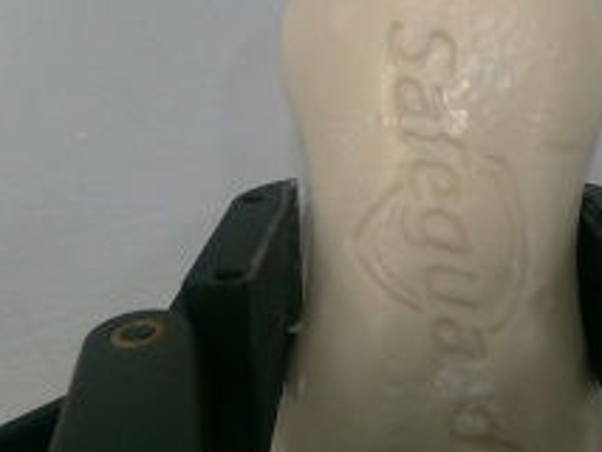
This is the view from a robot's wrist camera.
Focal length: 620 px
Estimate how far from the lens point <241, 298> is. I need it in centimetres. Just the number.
7.3
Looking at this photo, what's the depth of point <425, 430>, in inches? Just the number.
2.8
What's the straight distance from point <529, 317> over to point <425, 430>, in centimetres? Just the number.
1.9
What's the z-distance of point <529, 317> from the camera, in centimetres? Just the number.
7.1
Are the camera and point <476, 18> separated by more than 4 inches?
No.
